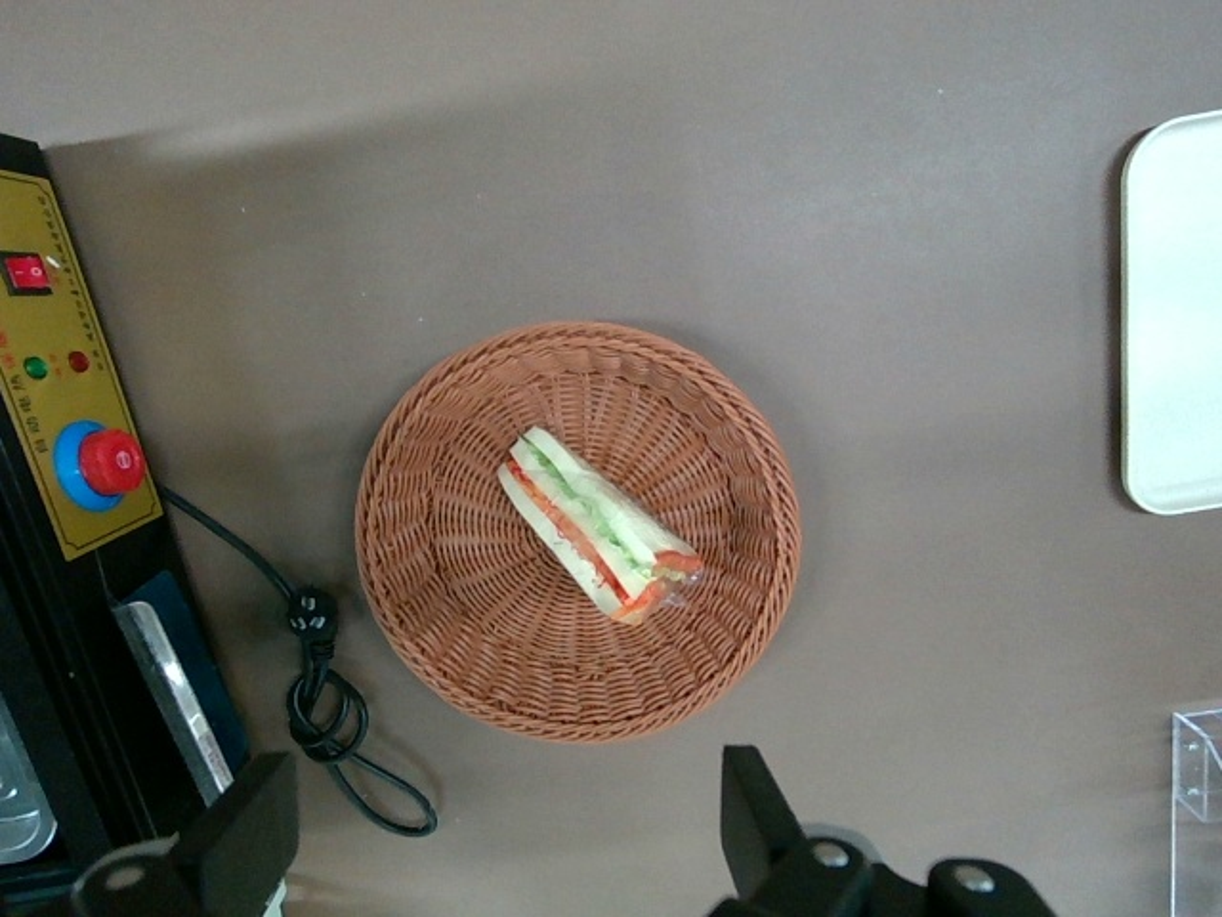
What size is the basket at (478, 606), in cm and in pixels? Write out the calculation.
Physical size ≈ 29.1 cm
Edges: (358, 533), (799, 533)
Size in pixels = 799 - 358 = 441 px
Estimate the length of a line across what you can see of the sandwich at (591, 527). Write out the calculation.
Physical size ≈ 5.6 cm
Edges: (562, 564), (620, 492)
Size in pixels = √((620 - 562)² + (564 - 492)²) = 92 px
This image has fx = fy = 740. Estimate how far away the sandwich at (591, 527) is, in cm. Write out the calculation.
Depth = focal length · physical size / size in pixels = 740 · 5.6 / 92 = 45.0 cm
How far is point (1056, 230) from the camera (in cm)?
49.3
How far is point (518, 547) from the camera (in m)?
0.531
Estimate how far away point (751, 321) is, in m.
0.508
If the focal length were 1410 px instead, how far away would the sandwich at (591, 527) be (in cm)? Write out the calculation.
Depth = focal length · physical size / size in pixels = 1410 · 5.6 / 92 = 85.8 cm
